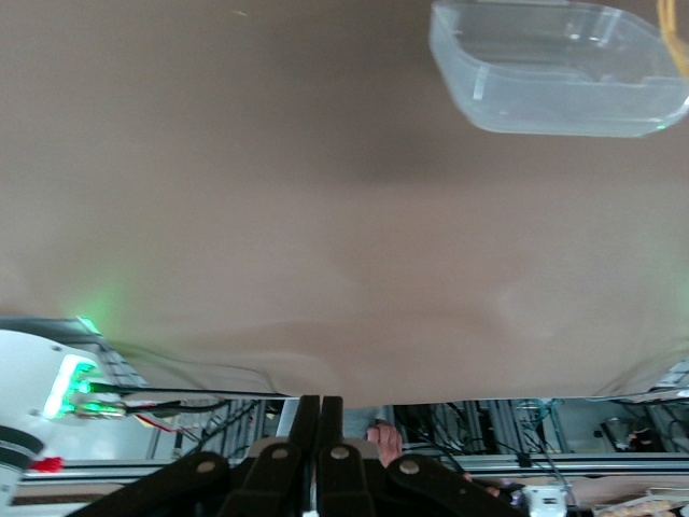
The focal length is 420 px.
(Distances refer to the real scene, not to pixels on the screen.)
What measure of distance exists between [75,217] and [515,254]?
1.377 feet

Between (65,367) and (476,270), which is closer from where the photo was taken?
(476,270)

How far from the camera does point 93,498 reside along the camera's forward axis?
0.804 metres

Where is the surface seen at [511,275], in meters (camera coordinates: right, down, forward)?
(0.179, 0.013, 0.453)

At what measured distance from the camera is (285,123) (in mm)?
304

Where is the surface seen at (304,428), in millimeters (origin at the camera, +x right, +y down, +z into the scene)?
(-14, 53, 135)

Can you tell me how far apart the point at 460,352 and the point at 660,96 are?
466mm

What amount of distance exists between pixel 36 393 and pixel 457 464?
719 millimetres

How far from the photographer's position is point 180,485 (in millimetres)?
102

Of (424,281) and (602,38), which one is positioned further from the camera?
(424,281)

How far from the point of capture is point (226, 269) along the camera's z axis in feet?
1.428

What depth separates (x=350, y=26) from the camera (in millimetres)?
254

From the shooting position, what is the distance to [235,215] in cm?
37.5

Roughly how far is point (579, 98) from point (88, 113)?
1.006 ft

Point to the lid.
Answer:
(554,65)

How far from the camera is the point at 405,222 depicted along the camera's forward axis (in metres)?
0.387

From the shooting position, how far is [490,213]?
380 millimetres

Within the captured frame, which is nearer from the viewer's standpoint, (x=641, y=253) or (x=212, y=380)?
(x=641, y=253)
